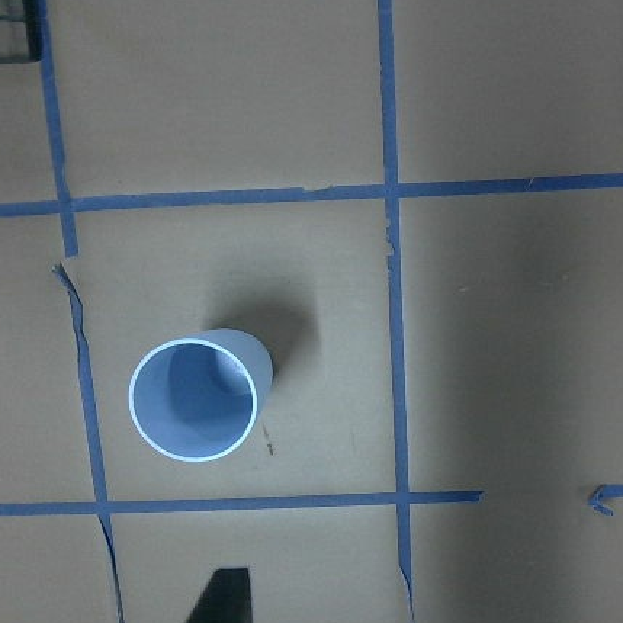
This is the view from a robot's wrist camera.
### Forward gap along the tool axis between gripper tips and the cup at pixel (199,388)?
0.346 metres.

### can u tell if the cup at pixel (199,388) is left or right of gripper
Left.

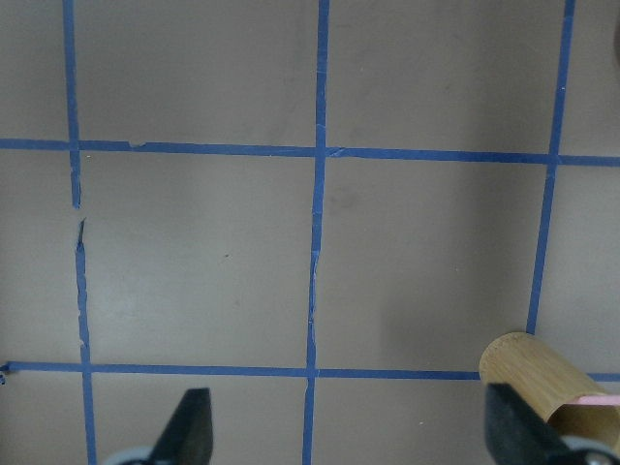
### Forward gap along the tool axis between gripper tips and the bamboo cylinder at pixel (517,360)?
0.275 metres.

### can u tell if the bamboo cylinder at pixel (517,360) is left or right of gripper
Right.

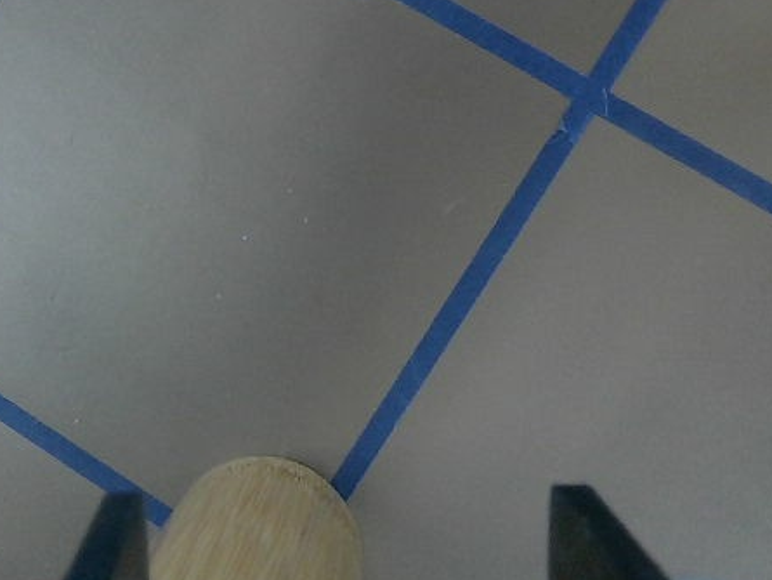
### Forward gap along the tool axis between gripper tips and the bamboo cylinder at pixel (259,549)?
0.087 metres.

### can u tell if the bamboo cylinder at pixel (259,549) is left or right of gripper
Left.

